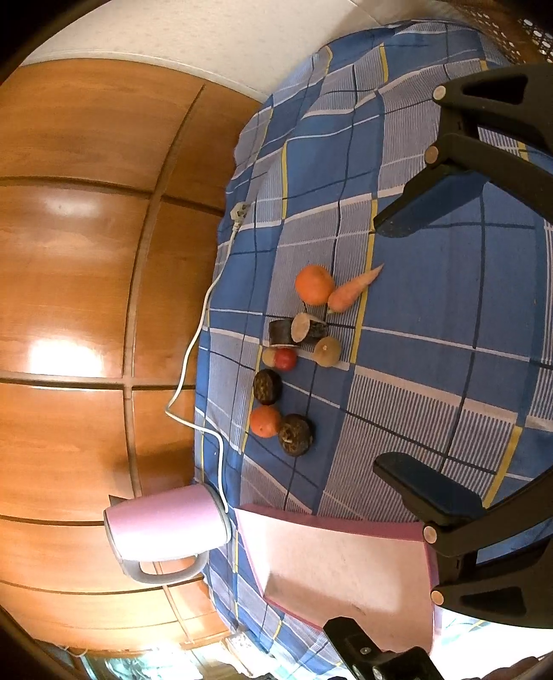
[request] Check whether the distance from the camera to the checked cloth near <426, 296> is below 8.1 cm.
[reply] no
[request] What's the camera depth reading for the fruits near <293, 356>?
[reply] about 28.7 cm
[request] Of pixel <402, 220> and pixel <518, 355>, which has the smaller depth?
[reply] pixel <402, 220>
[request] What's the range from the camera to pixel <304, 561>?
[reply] about 24.7 cm
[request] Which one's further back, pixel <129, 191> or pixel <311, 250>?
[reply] pixel <129, 191>
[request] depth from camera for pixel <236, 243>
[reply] about 37.7 cm
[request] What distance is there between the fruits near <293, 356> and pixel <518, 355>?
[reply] about 22.0 cm
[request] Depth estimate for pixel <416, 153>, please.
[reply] about 17.9 cm
